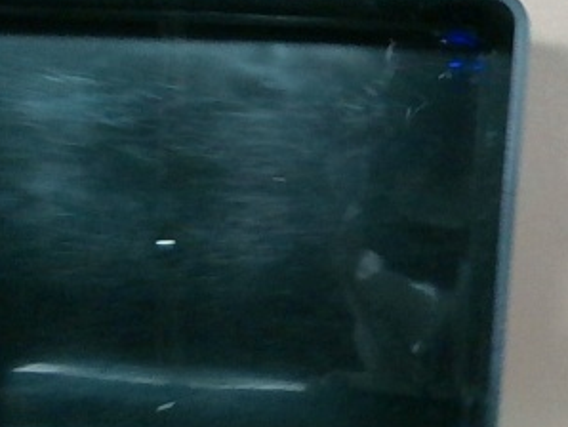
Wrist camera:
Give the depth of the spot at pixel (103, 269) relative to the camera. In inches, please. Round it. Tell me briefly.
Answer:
Roughly 15 inches.
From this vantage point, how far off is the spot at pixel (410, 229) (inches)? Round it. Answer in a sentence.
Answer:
It's about 13 inches away.
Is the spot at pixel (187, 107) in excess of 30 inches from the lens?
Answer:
No.
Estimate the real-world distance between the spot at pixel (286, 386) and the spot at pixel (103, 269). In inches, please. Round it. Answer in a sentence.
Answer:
My estimate is 4 inches.
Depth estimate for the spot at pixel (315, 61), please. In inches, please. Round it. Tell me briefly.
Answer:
Close to 13 inches.
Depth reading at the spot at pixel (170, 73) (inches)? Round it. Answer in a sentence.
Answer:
The spot at pixel (170, 73) sits about 13 inches away.
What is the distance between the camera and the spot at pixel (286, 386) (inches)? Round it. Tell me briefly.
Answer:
Looks like 14 inches.
